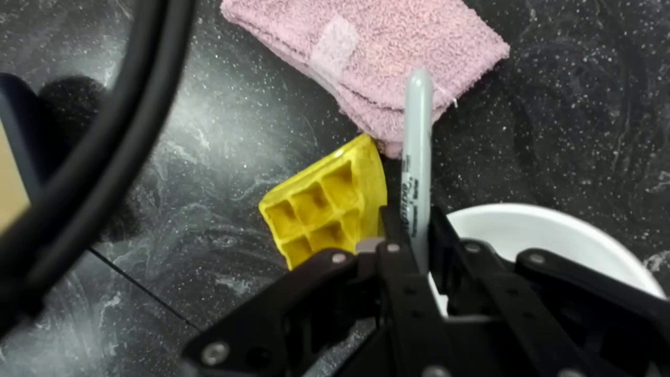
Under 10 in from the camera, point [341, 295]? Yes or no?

yes

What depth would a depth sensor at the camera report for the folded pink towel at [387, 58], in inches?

approx. 7.6 in

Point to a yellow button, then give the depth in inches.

not in view

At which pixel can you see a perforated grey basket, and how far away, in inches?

no perforated grey basket in view

